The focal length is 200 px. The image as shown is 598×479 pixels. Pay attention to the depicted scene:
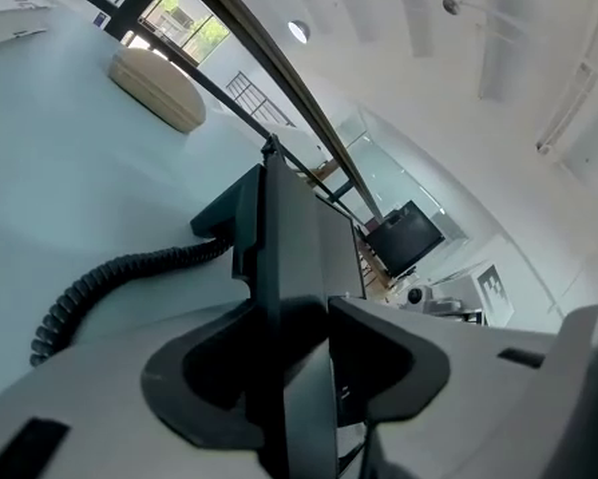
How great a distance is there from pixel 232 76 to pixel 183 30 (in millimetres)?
2138

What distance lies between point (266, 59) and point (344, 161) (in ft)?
2.366

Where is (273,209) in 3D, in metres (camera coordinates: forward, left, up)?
(0.106, 0.014, 0.016)

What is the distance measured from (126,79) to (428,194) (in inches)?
196.30

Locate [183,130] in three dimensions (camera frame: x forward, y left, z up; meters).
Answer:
(0.244, 0.172, 0.156)

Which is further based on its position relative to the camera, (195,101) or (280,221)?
(195,101)

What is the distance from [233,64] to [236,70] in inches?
7.64

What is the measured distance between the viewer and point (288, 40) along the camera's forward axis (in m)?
4.164

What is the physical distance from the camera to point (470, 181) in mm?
2225

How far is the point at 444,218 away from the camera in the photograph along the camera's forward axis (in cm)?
411.7

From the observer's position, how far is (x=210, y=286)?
0.145 metres

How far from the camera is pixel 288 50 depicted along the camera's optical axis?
165.48 inches

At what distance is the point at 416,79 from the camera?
2.607 m

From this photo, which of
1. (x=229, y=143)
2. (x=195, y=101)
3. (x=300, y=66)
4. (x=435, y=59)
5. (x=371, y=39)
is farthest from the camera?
(x=300, y=66)

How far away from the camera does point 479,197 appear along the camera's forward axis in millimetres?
2149

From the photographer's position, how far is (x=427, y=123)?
2536 mm

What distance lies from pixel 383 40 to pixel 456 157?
291.4 centimetres

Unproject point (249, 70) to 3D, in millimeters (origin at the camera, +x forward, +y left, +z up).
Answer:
(4980, 1592, 5392)

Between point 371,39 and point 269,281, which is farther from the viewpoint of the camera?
point 371,39

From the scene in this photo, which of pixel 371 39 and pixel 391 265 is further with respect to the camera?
pixel 371 39

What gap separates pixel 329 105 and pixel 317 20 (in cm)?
273.0

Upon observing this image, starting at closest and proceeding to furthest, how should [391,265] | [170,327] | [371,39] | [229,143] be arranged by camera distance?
[170,327]
[229,143]
[391,265]
[371,39]

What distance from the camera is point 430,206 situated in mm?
3975
